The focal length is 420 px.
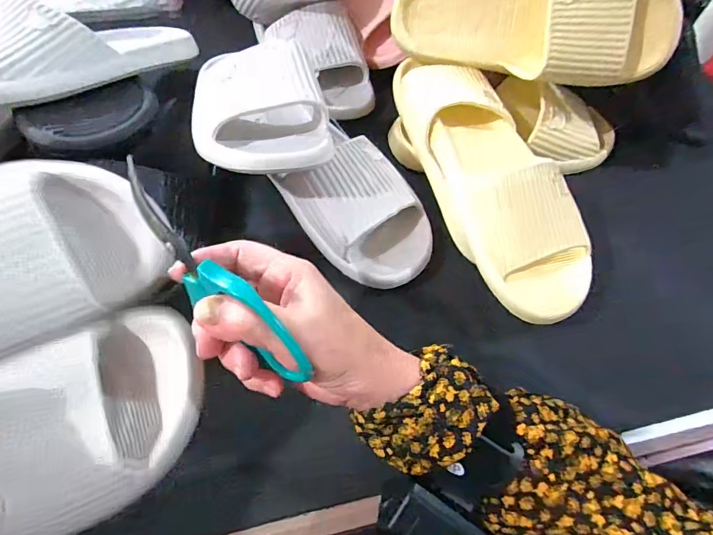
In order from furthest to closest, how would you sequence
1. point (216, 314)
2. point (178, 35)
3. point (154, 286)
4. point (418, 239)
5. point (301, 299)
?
point (178, 35), point (418, 239), point (154, 286), point (301, 299), point (216, 314)

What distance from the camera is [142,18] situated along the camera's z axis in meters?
0.544

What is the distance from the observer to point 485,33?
428 millimetres

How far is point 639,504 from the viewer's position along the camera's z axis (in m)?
0.256

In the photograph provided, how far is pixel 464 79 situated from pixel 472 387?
0.305m

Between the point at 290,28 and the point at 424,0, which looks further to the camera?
the point at 290,28

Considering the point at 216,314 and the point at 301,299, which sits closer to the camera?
the point at 216,314

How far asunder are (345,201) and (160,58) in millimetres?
262

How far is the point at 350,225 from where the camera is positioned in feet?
1.163

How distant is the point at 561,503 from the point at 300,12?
0.530 m

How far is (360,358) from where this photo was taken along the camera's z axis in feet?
0.786

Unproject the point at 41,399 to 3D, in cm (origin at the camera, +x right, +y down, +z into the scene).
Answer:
(-16.4, 6.8, 21.6)

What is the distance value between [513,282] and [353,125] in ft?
1.364

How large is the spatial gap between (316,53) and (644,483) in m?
0.479

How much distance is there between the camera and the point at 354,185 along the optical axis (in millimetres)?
364

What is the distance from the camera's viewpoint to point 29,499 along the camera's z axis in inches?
8.33

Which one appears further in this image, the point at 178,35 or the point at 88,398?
the point at 178,35

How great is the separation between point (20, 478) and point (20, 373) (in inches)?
2.00

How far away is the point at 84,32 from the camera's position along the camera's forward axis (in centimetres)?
36.1

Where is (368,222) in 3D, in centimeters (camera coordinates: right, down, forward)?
(1.0, -3.9, 35.8)

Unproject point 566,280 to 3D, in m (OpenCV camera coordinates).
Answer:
(0.166, 0.009, 0.344)

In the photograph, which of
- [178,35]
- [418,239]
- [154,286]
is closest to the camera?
[154,286]

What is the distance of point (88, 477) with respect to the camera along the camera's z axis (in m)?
0.222
